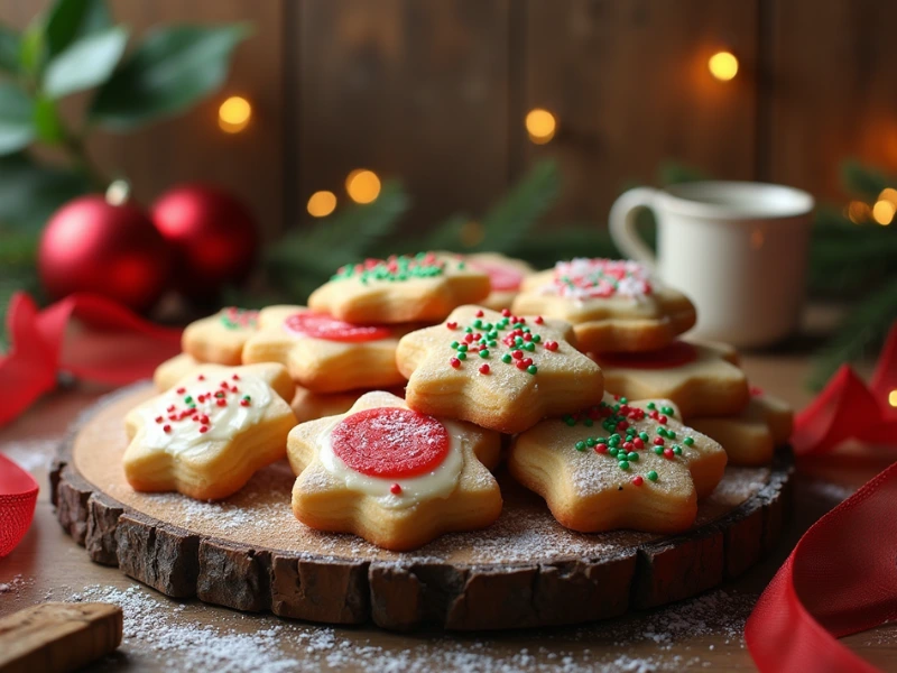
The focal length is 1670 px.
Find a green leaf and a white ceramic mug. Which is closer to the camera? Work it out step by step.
Green leaf: at (166, 75), depth ≈ 87.2 cm
White ceramic mug: at (727, 254), depth ≈ 78.8 cm
Depths: 78.8 < 87.2
Answer: white ceramic mug
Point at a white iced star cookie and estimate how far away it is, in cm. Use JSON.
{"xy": [618, 467], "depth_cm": 58.2}
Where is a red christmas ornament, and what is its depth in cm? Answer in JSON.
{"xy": [103, 252], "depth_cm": 81.2}
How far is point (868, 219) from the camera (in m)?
0.852
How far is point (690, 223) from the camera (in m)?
0.790
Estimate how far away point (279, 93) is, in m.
0.932
